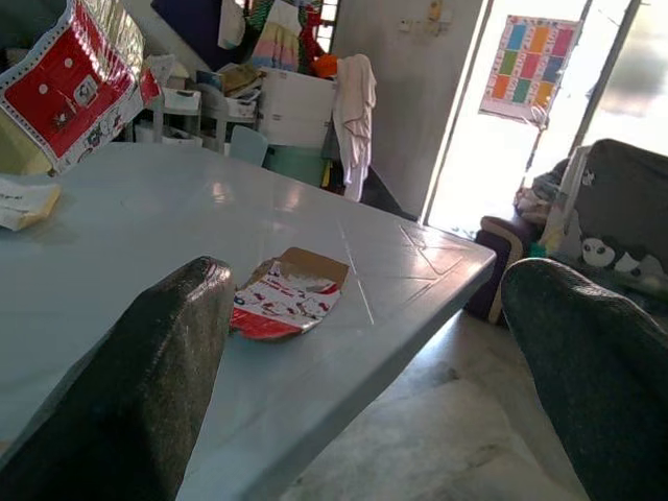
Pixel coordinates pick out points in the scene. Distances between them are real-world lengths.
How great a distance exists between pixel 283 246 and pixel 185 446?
45.4cm

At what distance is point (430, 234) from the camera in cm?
71.6

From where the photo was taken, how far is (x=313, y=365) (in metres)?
0.31

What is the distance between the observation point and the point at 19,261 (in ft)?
1.17

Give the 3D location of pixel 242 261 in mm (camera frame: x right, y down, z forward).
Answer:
(-102, 16, 456)

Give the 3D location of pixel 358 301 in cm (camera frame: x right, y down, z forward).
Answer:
(2.3, 5.6, 42.8)

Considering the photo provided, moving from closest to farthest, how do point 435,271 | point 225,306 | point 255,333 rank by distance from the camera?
point 225,306 → point 255,333 → point 435,271

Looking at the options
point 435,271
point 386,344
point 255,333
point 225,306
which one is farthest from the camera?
point 435,271

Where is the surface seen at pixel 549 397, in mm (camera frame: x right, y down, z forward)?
(42, 30, 82)

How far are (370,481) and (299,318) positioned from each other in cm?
90.2

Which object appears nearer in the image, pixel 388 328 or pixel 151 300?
pixel 151 300

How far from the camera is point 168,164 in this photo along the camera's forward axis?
792 millimetres

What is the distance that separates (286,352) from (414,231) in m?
0.44

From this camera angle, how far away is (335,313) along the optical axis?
394mm

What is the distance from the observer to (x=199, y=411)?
0.257ft

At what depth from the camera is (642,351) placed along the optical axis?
0.06m

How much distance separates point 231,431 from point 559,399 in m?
0.21

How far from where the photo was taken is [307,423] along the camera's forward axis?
260mm

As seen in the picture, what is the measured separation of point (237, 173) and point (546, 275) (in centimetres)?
80.9

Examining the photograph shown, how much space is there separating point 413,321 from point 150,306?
36.6 centimetres

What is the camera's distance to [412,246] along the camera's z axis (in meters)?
0.63

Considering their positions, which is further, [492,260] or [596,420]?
[492,260]
